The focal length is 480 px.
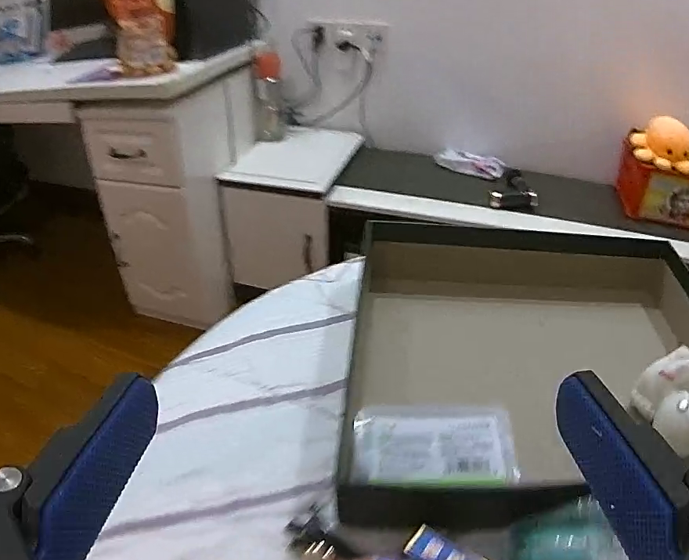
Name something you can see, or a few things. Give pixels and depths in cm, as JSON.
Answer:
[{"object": "silver ball", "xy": [674, 399], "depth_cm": 25.1}, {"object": "green-edged label", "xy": [435, 446], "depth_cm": 24.7}, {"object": "shallow dark box", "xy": [529, 269], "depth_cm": 39.7}, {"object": "desk", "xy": [106, 89], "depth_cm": 97.0}]

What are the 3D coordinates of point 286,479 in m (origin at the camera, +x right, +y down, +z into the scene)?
(-0.034, 0.116, 0.263)

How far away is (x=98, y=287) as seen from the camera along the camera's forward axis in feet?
4.999

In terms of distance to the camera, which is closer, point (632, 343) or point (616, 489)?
point (616, 489)

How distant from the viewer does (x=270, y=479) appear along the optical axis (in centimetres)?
26.2

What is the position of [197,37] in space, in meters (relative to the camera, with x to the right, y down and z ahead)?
(-0.376, -0.604, 1.071)

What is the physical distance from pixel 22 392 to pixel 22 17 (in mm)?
1511

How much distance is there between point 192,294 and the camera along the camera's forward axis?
4.287ft

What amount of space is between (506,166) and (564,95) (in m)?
0.284

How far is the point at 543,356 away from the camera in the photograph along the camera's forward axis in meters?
0.340

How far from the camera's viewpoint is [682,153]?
39.24 inches

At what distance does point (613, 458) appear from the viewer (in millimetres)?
81

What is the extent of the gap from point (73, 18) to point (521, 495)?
69.27 inches

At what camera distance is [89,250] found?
1.696 meters

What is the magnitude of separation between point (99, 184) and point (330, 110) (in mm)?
727

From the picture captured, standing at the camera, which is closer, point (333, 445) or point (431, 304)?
point (333, 445)

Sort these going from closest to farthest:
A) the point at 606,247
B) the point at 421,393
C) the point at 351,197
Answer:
the point at 421,393 < the point at 606,247 < the point at 351,197

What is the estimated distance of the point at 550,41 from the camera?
3.699 feet
